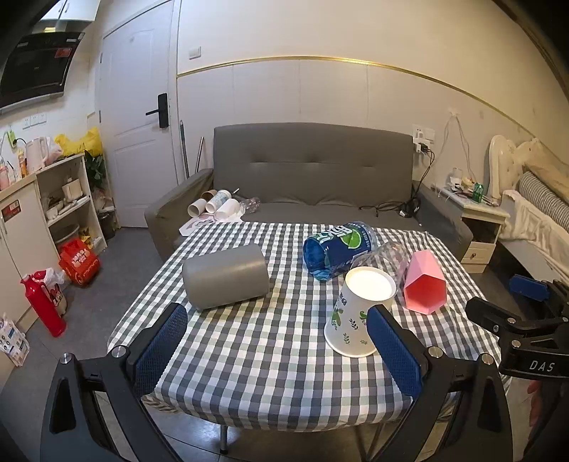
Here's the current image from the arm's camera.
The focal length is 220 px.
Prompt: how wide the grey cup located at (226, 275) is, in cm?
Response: About 7.0 centimeters.

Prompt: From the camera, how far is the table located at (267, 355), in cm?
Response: About 21.5 centimeters.

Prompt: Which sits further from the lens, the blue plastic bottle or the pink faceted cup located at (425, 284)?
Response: The blue plastic bottle.

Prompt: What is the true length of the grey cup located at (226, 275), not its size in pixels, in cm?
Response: About 10.3 centimeters.

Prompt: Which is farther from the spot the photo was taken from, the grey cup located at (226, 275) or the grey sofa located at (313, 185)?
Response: The grey sofa.

